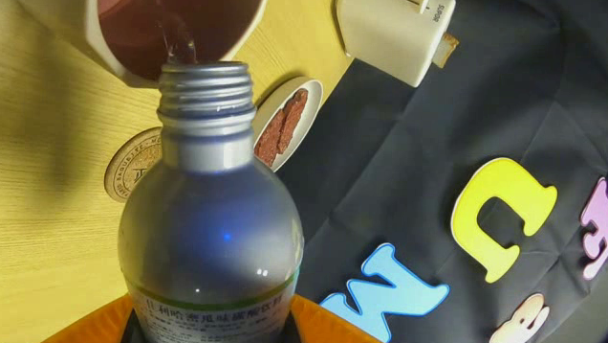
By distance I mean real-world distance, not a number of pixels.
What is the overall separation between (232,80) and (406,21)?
433 millimetres

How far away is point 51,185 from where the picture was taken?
206mm

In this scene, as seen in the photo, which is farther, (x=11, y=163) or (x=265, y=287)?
(x=11, y=163)

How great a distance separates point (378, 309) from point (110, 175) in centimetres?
75.5

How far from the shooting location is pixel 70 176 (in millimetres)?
222

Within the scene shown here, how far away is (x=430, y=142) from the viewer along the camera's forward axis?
0.75 m

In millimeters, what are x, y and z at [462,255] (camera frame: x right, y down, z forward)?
(433, 241, 726)

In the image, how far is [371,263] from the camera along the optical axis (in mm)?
759

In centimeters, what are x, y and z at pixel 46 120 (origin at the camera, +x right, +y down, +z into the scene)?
(-18.4, -4.5, 16.9)

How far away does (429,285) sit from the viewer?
735mm

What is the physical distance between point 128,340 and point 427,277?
31.51 inches

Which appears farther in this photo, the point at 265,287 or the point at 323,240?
the point at 323,240

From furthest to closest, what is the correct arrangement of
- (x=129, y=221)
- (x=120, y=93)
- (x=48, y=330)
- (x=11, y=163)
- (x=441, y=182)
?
1. (x=441, y=182)
2. (x=48, y=330)
3. (x=120, y=93)
4. (x=11, y=163)
5. (x=129, y=221)

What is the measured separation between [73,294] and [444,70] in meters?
0.96

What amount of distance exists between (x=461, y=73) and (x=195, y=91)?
852 millimetres

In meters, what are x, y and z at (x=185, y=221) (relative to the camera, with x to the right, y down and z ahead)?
(-0.030, 0.015, 0.077)

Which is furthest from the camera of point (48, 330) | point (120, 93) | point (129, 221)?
point (48, 330)

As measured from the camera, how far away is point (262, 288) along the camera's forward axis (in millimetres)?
87

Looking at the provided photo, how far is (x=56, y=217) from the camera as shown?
23.1 cm

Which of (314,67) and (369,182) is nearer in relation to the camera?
(314,67)

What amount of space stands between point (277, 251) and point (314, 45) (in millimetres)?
484

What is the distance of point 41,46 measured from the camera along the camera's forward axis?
0.435ft

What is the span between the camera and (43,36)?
130mm
